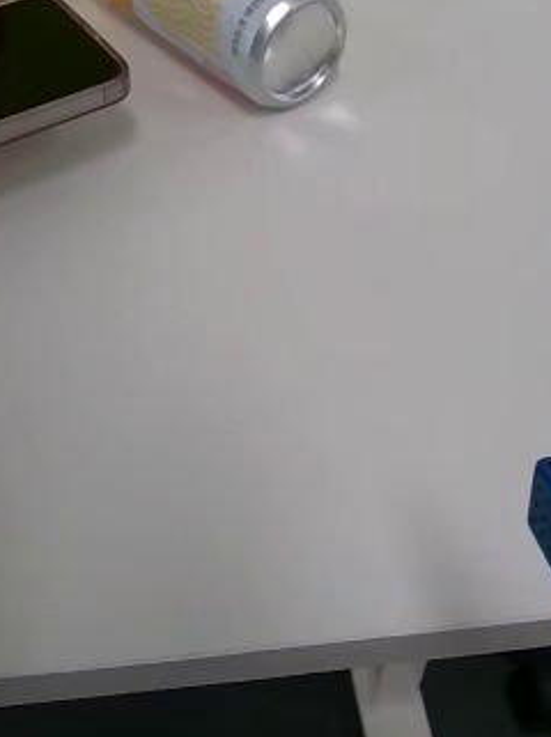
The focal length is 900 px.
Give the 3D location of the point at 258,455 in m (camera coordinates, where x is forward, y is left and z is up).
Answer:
(0.264, 0.005, -0.024)

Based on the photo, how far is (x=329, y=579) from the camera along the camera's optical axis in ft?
0.79

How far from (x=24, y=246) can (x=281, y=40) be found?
0.417 ft

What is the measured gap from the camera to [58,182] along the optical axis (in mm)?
337

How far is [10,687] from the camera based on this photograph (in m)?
0.23

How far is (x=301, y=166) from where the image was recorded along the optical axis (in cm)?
34.5

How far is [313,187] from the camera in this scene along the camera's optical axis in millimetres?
337

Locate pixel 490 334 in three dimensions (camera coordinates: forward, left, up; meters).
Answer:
(0.295, -0.068, 0.012)

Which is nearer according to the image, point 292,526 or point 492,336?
point 292,526

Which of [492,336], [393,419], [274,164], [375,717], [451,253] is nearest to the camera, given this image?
[375,717]

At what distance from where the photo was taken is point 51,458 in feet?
0.86

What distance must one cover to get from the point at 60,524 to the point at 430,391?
11.5 centimetres

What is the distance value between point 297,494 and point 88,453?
0.06m

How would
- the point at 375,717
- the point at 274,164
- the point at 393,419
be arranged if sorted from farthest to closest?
the point at 274,164, the point at 393,419, the point at 375,717

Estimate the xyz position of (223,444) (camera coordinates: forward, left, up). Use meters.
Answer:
(0.266, 0.015, -0.021)

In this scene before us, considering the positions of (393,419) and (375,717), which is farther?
(393,419)

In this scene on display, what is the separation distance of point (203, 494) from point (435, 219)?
5.43 inches

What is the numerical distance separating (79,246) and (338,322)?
96 mm

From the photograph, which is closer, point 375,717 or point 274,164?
point 375,717

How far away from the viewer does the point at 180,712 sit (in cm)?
23.9

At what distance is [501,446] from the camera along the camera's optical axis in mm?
268

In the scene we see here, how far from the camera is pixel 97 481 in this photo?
0.843 ft

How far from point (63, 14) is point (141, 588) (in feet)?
0.76
